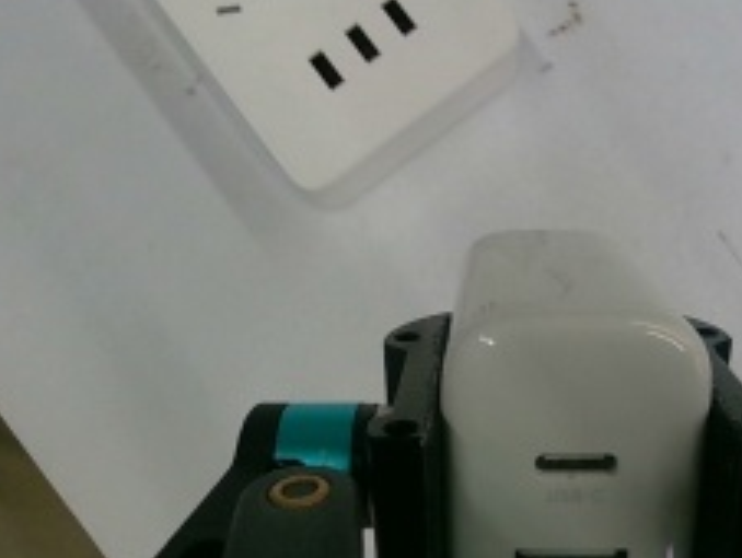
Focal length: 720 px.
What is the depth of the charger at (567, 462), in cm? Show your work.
True span ≈ 2.9 cm
Edges: (451, 462), (697, 462)
Apparent span = 697 - 451 = 246 px
Depth = focal length * true span / apparent span = 720 * 2.9 / 246 = 8.5 cm
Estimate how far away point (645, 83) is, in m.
0.247
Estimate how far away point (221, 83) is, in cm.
21.9
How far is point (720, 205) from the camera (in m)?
0.246
